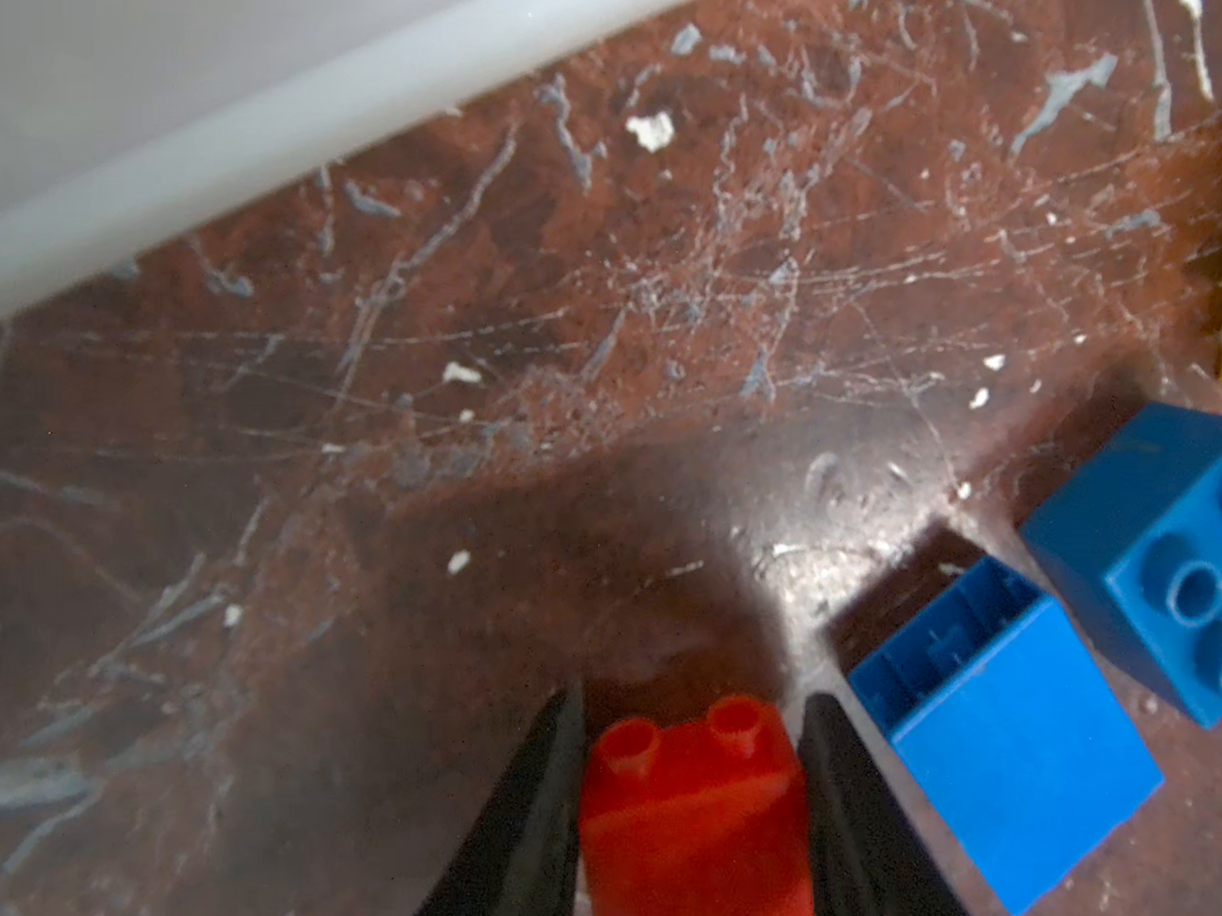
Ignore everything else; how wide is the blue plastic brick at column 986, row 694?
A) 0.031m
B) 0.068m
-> A
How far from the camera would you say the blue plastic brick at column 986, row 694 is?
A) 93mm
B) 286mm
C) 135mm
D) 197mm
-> A
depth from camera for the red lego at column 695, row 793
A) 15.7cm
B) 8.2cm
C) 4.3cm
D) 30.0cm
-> B
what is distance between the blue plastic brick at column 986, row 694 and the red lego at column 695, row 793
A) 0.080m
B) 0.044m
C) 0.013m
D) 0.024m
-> B
